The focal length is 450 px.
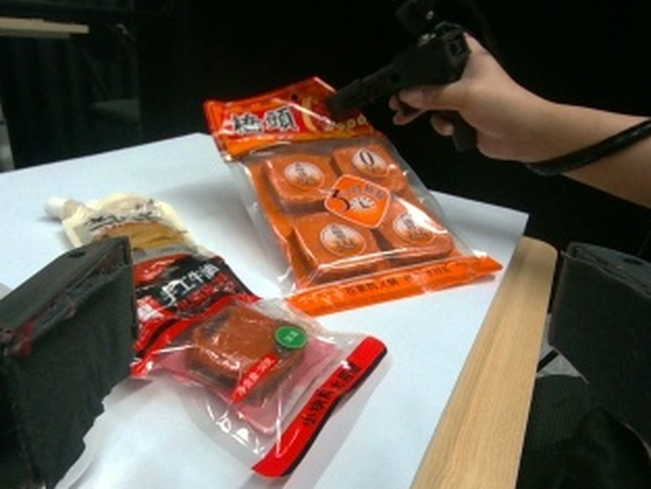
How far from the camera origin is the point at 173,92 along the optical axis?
1553 mm

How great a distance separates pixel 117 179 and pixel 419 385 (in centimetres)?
40.0

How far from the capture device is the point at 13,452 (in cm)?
5.9

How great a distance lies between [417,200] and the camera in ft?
1.35

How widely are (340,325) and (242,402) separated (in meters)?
0.10

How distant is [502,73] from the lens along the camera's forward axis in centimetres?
40.4

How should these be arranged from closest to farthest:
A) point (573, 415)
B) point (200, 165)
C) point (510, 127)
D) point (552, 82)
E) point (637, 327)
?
point (637, 327) < point (573, 415) < point (510, 127) < point (200, 165) < point (552, 82)

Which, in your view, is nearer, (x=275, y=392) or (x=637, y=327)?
(x=637, y=327)

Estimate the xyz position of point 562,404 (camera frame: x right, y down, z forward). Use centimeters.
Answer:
(15.8, 10.7, 30.9)

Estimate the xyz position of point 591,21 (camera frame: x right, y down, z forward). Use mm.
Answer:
(511, -428, 891)

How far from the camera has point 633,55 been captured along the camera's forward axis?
0.86 meters

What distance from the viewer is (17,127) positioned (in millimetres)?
2092

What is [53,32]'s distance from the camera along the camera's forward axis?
1.22m

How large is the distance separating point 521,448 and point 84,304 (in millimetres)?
252

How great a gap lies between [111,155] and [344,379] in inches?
18.95

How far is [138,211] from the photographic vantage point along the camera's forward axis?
0.40 metres

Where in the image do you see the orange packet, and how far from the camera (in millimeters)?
(350, 207), 390 millimeters

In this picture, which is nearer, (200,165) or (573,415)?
(573,415)
